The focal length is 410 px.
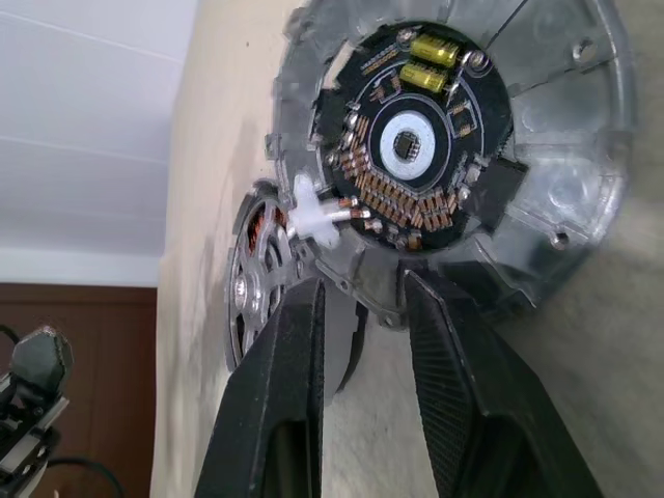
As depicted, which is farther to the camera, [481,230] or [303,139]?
[303,139]

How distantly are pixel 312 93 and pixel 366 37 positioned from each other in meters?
0.023

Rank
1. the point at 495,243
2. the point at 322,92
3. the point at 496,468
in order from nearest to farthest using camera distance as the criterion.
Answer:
the point at 496,468
the point at 495,243
the point at 322,92

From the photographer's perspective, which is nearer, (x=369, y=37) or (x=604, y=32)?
(x=604, y=32)

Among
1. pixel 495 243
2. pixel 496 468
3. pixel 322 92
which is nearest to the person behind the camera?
pixel 496 468

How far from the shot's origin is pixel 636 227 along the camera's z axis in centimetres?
6.9

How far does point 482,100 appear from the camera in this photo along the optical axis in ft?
0.289

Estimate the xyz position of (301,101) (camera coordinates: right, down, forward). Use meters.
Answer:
(-0.007, -0.043, 0.121)

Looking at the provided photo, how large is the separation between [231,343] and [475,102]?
0.153 metres

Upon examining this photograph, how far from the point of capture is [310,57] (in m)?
0.114

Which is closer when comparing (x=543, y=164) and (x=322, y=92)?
(x=543, y=164)

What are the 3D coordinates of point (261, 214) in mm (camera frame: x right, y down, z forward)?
(-27, -15, 174)

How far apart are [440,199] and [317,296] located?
3.9cm

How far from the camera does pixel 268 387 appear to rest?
62mm

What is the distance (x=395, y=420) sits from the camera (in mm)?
114

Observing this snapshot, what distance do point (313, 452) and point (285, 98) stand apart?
0.096 metres

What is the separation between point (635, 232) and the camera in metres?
0.069

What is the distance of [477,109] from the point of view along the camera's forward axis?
0.294ft

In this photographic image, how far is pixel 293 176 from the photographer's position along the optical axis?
0.124 meters

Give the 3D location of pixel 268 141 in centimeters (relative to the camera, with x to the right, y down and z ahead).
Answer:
(-1.8, -3.3, 12.6)

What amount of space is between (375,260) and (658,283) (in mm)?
58

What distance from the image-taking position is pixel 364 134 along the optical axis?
115 millimetres

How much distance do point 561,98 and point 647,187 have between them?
0.021m
